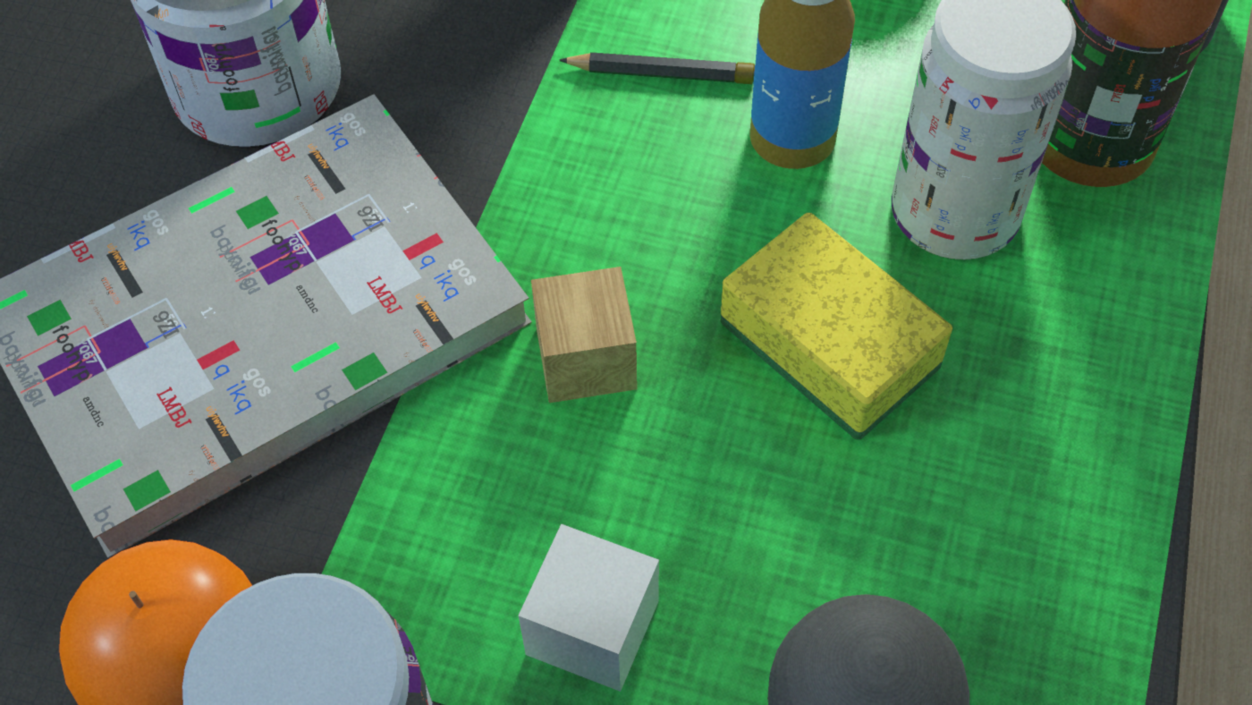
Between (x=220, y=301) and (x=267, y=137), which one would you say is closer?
(x=220, y=301)

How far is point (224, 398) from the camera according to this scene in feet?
2.24

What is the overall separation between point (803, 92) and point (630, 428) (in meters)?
0.17

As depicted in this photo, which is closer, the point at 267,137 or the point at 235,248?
the point at 235,248

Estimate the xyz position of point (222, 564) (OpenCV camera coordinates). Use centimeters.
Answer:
(-15.3, 8.0, 60.8)

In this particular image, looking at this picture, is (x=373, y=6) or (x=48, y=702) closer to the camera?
(x=48, y=702)

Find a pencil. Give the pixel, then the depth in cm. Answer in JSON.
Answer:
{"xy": [664, 67], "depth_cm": 79.3}

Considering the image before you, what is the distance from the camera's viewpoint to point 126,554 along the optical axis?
60.3 cm

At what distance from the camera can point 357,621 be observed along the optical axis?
51.3 cm

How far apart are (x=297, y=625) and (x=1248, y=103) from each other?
1.58 m

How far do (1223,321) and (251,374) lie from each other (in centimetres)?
124.8

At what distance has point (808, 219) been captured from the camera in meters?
0.71

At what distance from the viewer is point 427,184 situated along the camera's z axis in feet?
2.44

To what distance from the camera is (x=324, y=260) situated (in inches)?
28.37

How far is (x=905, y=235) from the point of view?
2.456ft

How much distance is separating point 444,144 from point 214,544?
8.99 inches

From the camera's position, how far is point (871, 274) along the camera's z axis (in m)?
0.70

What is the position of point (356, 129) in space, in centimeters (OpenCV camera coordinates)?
(-12.8, -10.6, 76.0)
